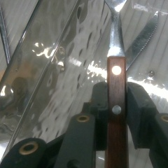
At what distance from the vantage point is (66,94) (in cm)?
17.0

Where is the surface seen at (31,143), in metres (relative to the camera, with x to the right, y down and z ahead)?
(-0.020, 0.022, 0.060)

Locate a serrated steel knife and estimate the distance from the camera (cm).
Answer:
[142,36], 18.0 cm

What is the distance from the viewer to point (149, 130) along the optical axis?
0.068 metres

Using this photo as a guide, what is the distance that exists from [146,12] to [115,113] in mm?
161

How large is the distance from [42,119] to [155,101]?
118 millimetres

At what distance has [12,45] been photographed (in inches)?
9.30

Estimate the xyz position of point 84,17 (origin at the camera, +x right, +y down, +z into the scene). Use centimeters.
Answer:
(0.1, -6.3, 14.5)

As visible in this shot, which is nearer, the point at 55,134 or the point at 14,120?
the point at 14,120

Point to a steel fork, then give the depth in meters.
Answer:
(116, 101), 0.084 meters

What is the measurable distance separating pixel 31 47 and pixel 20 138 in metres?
0.079

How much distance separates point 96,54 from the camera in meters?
0.193

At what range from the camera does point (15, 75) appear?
13.8 centimetres

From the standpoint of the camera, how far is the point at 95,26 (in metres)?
0.173

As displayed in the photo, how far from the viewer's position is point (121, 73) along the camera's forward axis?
0.280 ft

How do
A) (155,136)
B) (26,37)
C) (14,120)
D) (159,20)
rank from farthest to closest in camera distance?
(159,20)
(14,120)
(26,37)
(155,136)

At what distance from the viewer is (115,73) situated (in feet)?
0.282

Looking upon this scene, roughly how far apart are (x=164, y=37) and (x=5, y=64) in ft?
0.718

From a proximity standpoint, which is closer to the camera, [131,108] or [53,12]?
[131,108]
